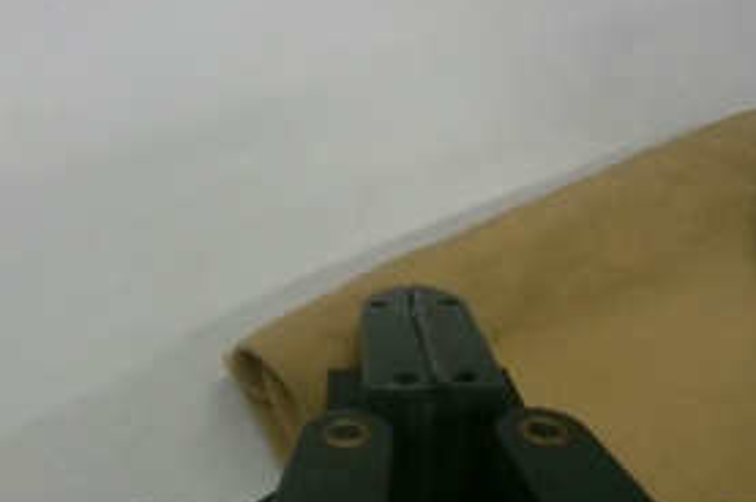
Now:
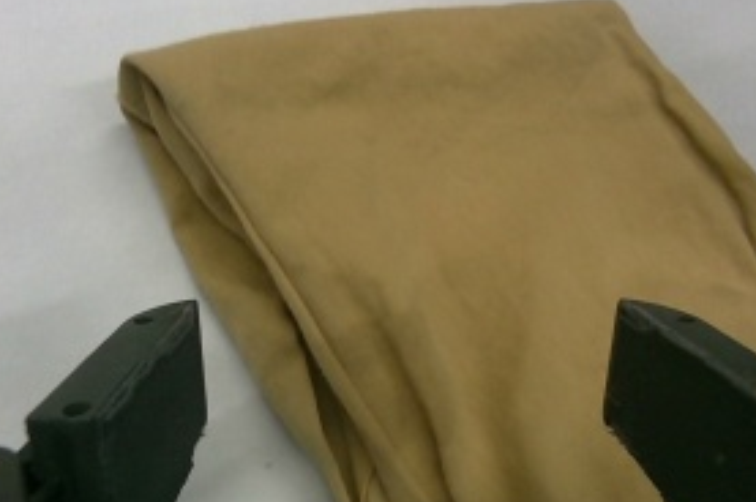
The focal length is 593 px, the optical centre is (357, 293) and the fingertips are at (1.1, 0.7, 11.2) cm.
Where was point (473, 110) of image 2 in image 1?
[652, 312]
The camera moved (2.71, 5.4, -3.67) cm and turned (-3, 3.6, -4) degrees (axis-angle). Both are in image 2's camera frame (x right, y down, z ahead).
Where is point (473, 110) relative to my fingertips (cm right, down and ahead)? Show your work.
In image 1: (652, 312)
Lens distortion: small
Corrected for the turn = (652, 312) rotated by (3, -3.6, 4) degrees = (606, 300)
Disparity in y = 300 - 110 = 190 px
Pixels from centre = 300 - 293 = 7 px
Depth = (focal length × move down - pixels from centre × move ahead) / disparity = (593 × 5.4 - 7 × (-3.67)) / 190 = (3202.2 - (-25.69)) / 190 = 3227.89 / 190 = 17.0 cm
Right of the camera = (x - centre x) × depth / focal length = (473 - 357) × 17.0 / 593 = 3.3 cm
Down from the camera = (y - centre y) × depth / focal length = (110 - 293) × 17.0 / 593 = -5.2 cm
Offset = (right, down, depth) - fingertips = (3.3, -5.2, 17.0) - (1.1, 0.7, 11.2) = (2.2, -5.9, 5.8) cm
Between the fingers? no
